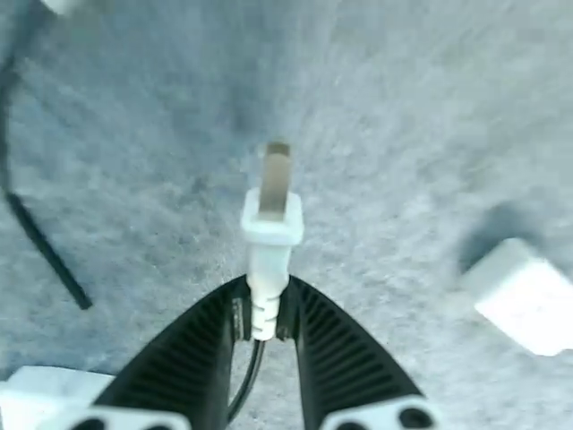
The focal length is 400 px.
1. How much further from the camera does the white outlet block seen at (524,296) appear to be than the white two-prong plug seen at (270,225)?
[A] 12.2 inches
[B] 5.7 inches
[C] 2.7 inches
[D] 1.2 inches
[C] 2.7 inches
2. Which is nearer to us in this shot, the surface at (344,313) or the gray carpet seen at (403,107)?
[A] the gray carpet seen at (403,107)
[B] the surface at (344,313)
[B] the surface at (344,313)
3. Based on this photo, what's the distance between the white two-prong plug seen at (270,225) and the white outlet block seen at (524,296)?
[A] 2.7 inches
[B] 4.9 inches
[B] 4.9 inches
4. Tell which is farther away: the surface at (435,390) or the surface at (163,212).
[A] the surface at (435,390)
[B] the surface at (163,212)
[A] the surface at (435,390)
